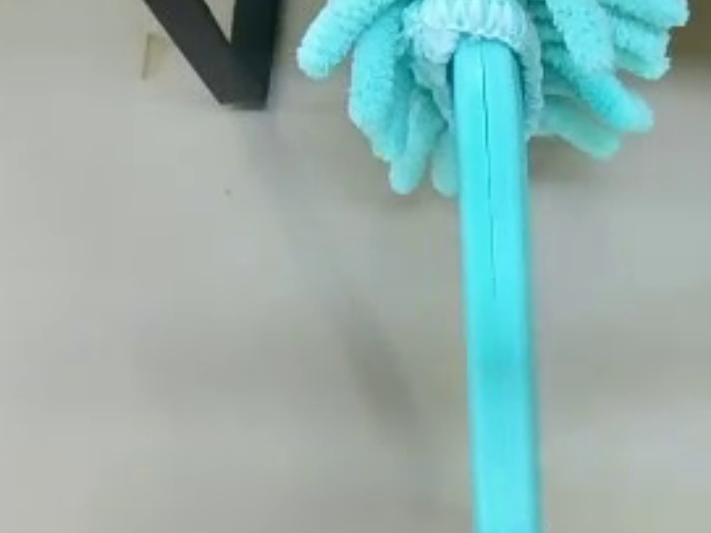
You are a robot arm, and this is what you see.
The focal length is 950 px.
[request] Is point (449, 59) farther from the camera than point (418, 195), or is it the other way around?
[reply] point (418, 195)
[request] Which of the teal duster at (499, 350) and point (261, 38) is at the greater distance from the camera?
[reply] point (261, 38)
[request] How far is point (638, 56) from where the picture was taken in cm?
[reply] 14.7 cm
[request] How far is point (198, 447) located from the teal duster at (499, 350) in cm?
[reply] 12.2 cm
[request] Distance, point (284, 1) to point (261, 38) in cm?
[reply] 1.3 cm
